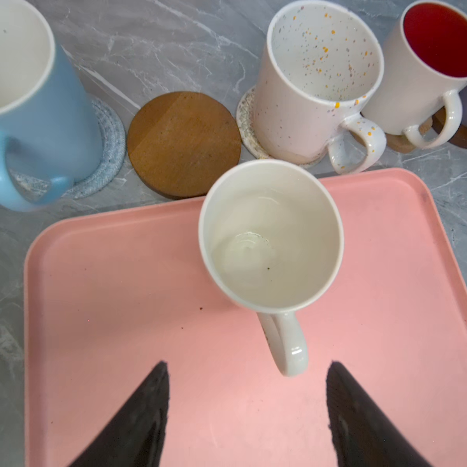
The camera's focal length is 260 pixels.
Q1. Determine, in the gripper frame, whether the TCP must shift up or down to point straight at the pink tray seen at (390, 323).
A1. down

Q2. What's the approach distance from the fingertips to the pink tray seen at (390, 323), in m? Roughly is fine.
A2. 0.12 meters

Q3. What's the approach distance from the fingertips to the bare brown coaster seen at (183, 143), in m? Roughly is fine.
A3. 0.20 meters

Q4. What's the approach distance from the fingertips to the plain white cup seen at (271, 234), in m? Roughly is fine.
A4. 0.14 meters

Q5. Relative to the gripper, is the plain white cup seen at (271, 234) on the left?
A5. nope

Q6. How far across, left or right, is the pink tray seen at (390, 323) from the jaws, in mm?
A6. right 134 millimeters

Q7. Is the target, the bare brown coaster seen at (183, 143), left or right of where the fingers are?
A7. left

